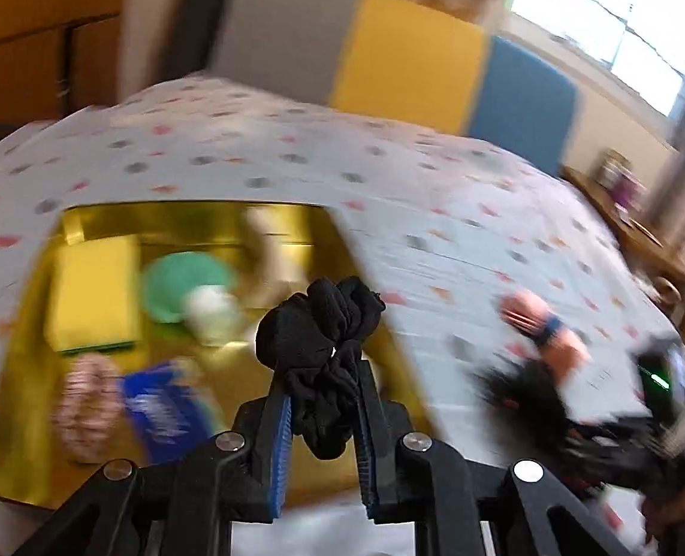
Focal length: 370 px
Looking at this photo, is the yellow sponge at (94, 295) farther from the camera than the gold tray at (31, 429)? yes
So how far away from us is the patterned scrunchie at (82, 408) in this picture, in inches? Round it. Approximately 7 in.
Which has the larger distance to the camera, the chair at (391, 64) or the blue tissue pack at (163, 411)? The chair, I'd say.
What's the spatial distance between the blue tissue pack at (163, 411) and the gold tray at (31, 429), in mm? The distance is about 107 mm.
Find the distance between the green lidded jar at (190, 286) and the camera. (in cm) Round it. About 26 cm.
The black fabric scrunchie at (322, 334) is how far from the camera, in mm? It's roughly 117 mm from the lens.
